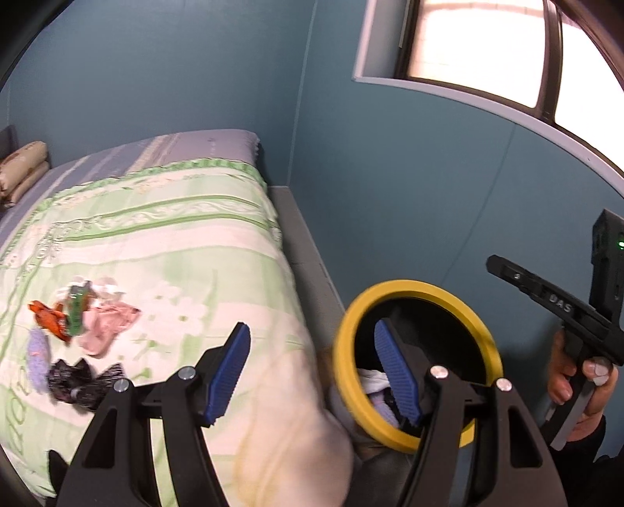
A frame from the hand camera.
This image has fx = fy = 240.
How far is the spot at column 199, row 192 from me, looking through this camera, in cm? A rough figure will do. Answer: Roughly 53 cm.
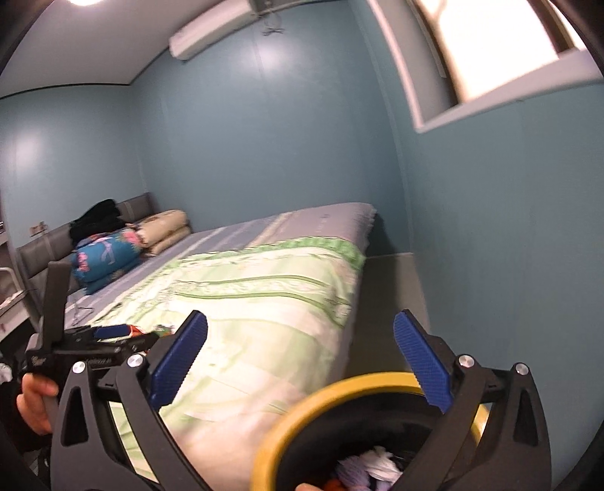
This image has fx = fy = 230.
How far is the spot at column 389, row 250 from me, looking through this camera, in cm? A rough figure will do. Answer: Roughly 173 cm.
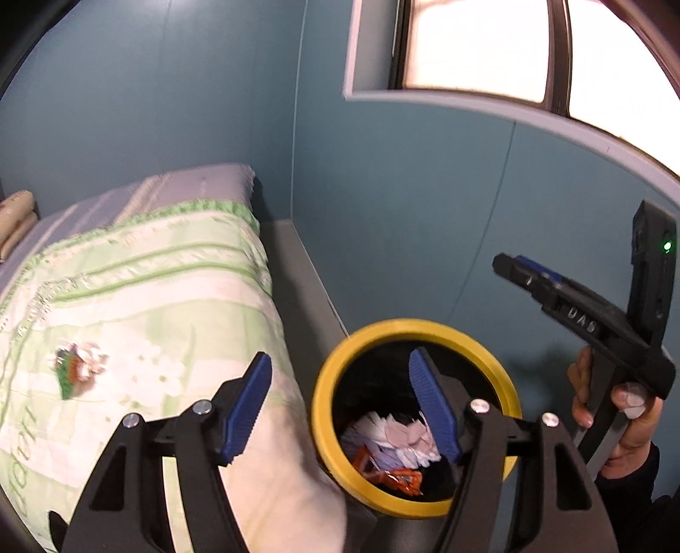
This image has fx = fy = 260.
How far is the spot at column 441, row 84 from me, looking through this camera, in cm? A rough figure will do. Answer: Roughly 54 cm.
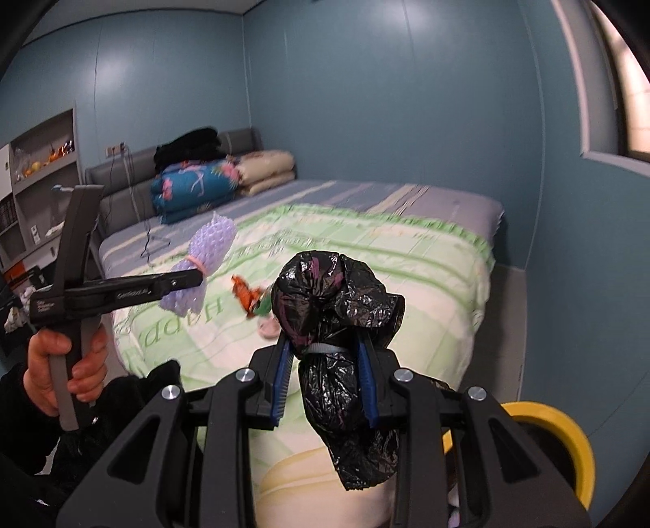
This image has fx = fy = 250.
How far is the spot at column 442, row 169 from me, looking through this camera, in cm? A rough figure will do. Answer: Roughly 147 cm.
